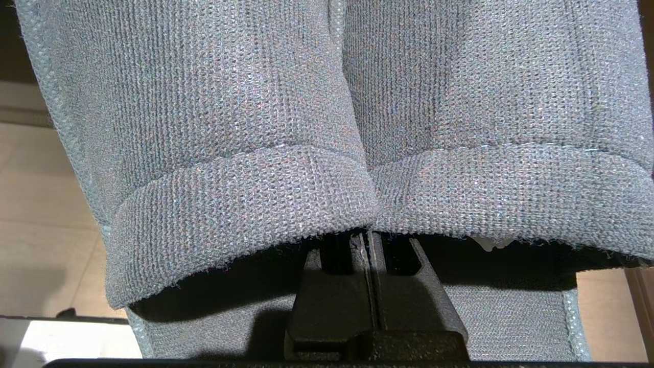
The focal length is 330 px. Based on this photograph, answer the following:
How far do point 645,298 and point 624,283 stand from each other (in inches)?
1.61

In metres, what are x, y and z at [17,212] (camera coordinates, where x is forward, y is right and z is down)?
(0.748, -0.711, 0.065)

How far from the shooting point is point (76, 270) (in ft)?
2.29

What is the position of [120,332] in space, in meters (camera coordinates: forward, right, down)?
(0.423, -0.269, 0.193)

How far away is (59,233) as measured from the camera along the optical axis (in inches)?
28.80

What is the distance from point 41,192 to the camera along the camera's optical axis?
771 millimetres

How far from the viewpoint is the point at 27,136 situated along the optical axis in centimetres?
83.6

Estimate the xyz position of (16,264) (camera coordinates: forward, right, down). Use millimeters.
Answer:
(699, -666, 173)

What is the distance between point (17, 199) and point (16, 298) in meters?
0.23

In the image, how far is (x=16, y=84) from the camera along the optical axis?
0.81 m

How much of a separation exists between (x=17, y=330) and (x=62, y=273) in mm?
320

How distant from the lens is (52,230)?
0.73m

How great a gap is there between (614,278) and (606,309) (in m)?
0.08

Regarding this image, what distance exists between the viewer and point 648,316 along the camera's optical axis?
0.68 m

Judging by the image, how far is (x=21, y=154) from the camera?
2.671 ft

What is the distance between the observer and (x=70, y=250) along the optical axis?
715mm
